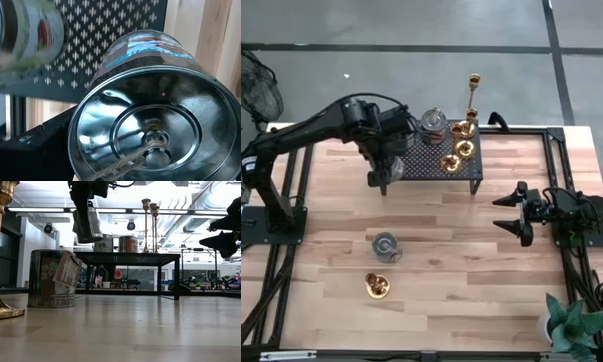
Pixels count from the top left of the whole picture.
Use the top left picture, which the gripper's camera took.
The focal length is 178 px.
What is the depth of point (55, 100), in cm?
20.2
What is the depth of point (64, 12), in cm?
18.5
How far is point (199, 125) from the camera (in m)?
0.075
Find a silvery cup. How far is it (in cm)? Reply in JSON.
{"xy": [158, 107], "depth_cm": 7.1}
